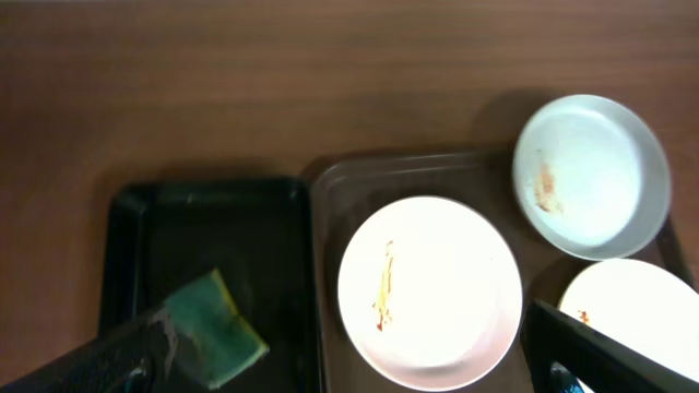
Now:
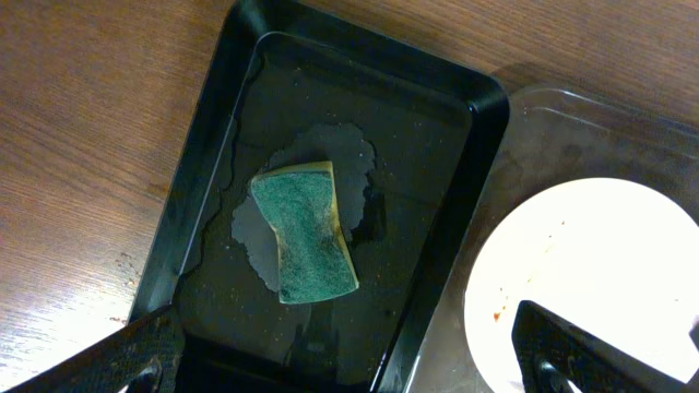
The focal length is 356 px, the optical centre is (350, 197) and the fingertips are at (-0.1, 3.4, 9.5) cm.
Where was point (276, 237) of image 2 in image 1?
[193, 342]
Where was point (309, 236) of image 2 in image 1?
[213, 327]
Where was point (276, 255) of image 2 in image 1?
[197, 355]
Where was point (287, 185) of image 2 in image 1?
[185, 296]
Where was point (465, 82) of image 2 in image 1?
[279, 186]
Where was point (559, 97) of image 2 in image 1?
[346, 168]
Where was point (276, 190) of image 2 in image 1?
[178, 303]
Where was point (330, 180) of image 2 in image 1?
[215, 280]
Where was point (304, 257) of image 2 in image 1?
[213, 343]
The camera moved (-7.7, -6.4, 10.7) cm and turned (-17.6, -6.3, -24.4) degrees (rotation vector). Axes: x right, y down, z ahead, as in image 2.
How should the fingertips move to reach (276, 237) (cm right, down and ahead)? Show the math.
In image 1: (193, 342)
Lens distortion: small
With the camera's turn undone = (193, 342) rotated by (17.6, 6.3, 24.4) degrees = (223, 163)
Parallax in y = 163 - 237 = -74 px
Pixels from centre = 163 - 197 = -34 px
Depth = (focal length × move down - pixels from centre × move ahead) / parallax = (356 × (-6.4) - (-34) × 10.7) / (-74) = (-2278.4 - (-363.8)) / (-74) = -1914.6 / (-74) = 25.9 cm
Right of the camera = (x - centre x) × depth / focal length = (276 - 350) × 25.9 / 356 = -5.4 cm
Down from the camera = (y - centre y) × depth / focal length = (237 - 197) × 25.9 / 356 = 2.9 cm
From the fingertips = (right, down, depth) - fingertips = (-5.4, 2.9, 25.9) - (-0.1, 3.4, 9.5) = (-5.3, -0.5, 16.4) cm
Is that point where the fingertips would close? no
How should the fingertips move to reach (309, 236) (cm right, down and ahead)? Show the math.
In image 1: (213, 327)
Lens distortion: small
With the camera's turn undone = (213, 327) rotated by (17.6, 6.3, 24.4) degrees = (244, 159)
Parallax in y = 159 - 236 = -77 px
Pixels from centre = 159 - 197 = -38 px
Depth = (focal length × move down - pixels from centre × move ahead) / parallax = (356 × (-6.4) - (-38) × 10.7) / (-77) = (-2278.4 - (-406.6)) / (-77) = -1871.8 / (-77) = 24.3 cm
Right of the camera = (x - centre x) × depth / focal length = (309 - 350) × 24.3 / 356 = -2.8 cm
Down from the camera = (y - centre y) × depth / focal length = (236 - 197) × 24.3 / 356 = 2.7 cm
From the fingertips = (right, down, depth) - fingertips = (-2.8, 2.7, 24.3) - (-0.1, 3.4, 9.5) = (-2.7, -0.7, 14.8) cm
Is that point where the fingertips would close? no
